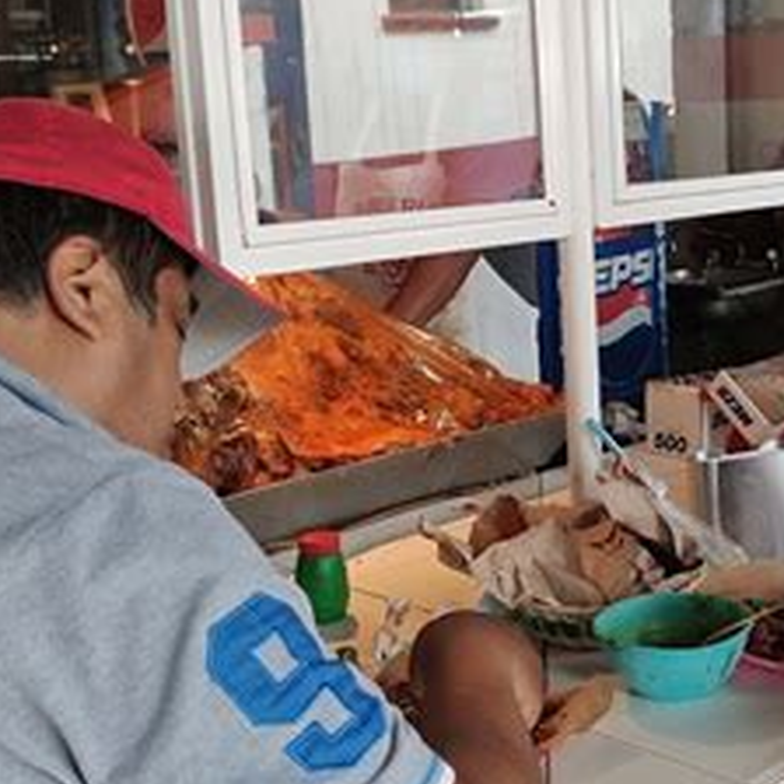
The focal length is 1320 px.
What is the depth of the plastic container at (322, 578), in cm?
143.5
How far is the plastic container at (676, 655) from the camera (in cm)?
123.4
